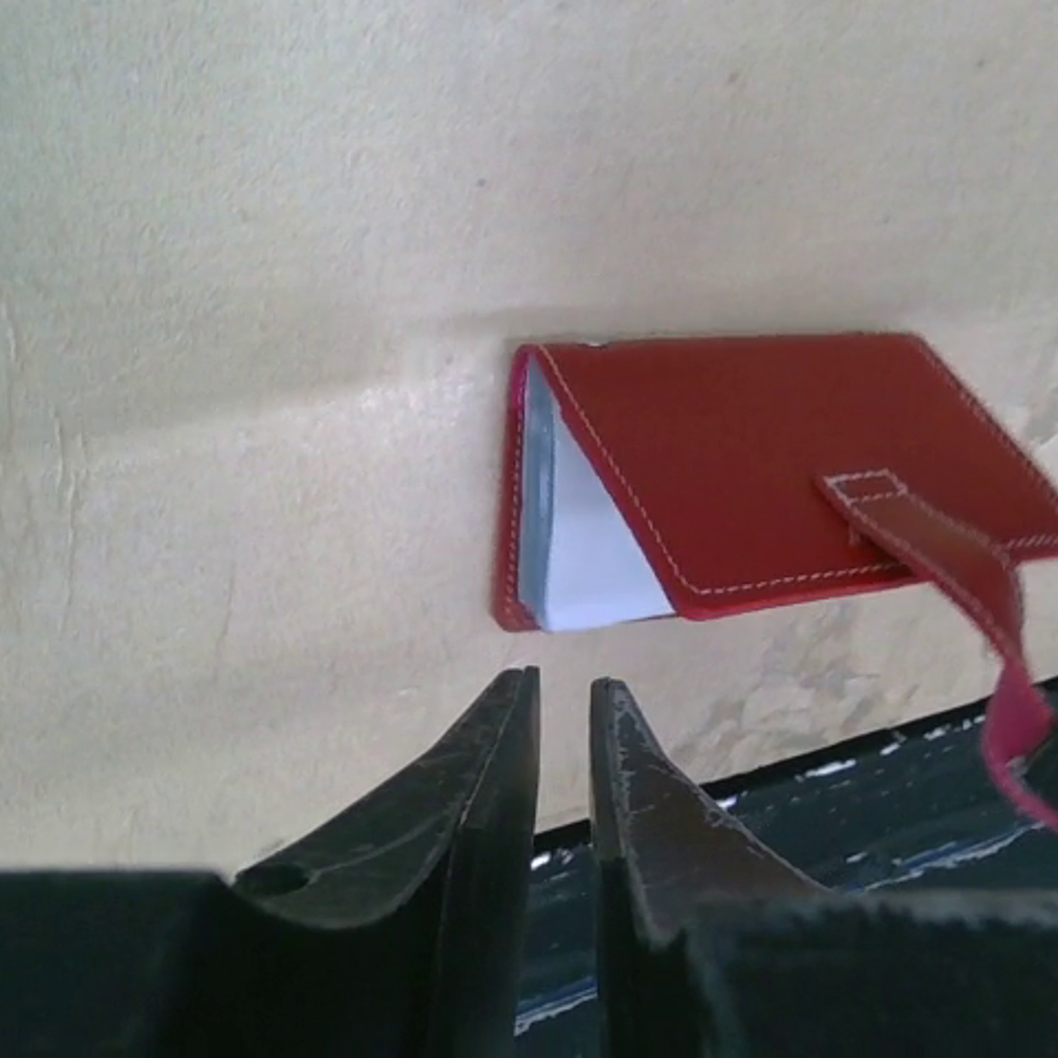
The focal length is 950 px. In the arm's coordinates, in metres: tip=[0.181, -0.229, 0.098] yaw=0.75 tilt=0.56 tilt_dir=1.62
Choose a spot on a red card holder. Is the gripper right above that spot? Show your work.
Red card holder: at (810, 472)
Spot straight below the gripper: (434, 492)
Offset right in the image ≈ 0.064 m
Offset up in the image ≈ 0.017 m
Image right, in the arm's axes = (cos(yaw), sin(yaw)) = (cos(0.75), sin(0.75)) = (0.732, 0.682)
Image up, in the arm's axes = (-sin(yaw), cos(yaw)) = (-0.682, 0.732)
Move = offset right · image right + offset up · image up = 0.064 · (0.732, 0.682) + 0.017 · (-0.682, 0.732) = (0.035, 0.056) m
Goal = tip + move = (0.181, -0.229) + (0.035, 0.056) = (0.216, -0.173) m
Distance to move = √(0.035² + 0.056²) = 0.066 m
Lined up (within 0.02 m)? 0.066 ≥ 0.02, so no
